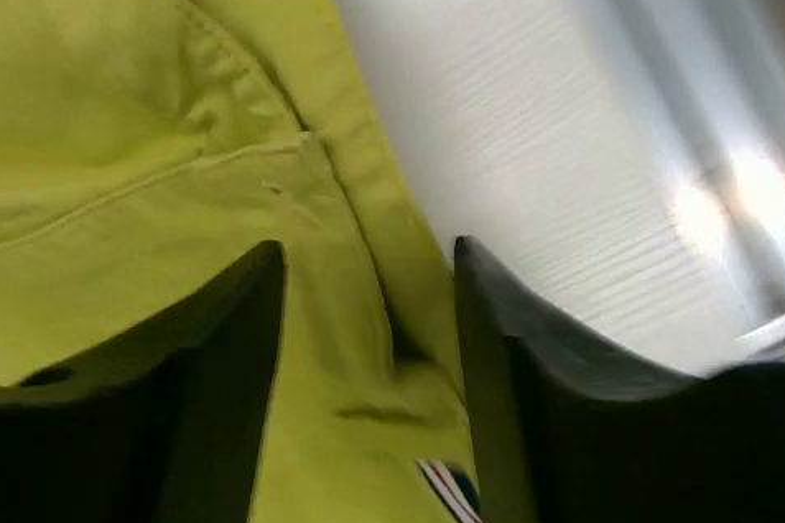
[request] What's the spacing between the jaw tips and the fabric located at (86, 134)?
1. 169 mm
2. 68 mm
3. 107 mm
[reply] 3
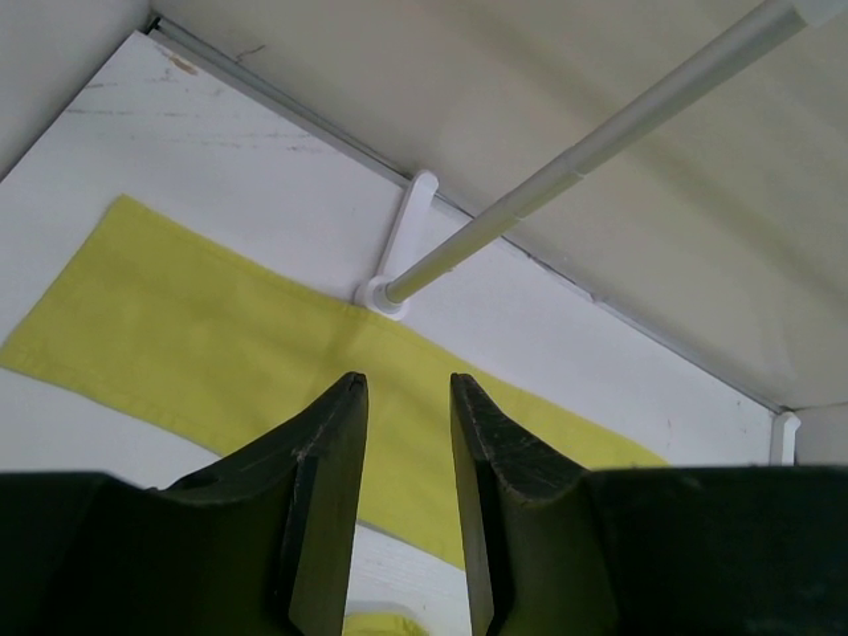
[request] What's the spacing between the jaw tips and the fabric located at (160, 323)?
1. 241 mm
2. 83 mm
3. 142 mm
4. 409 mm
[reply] 4
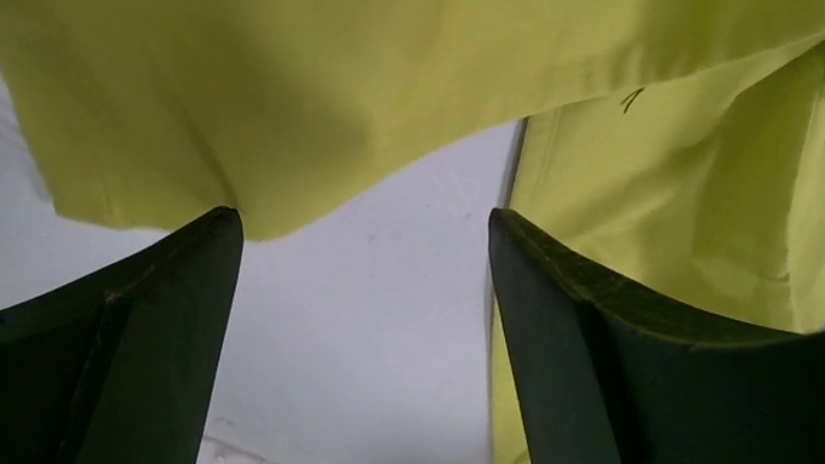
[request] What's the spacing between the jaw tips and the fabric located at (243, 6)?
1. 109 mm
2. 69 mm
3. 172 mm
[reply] 2
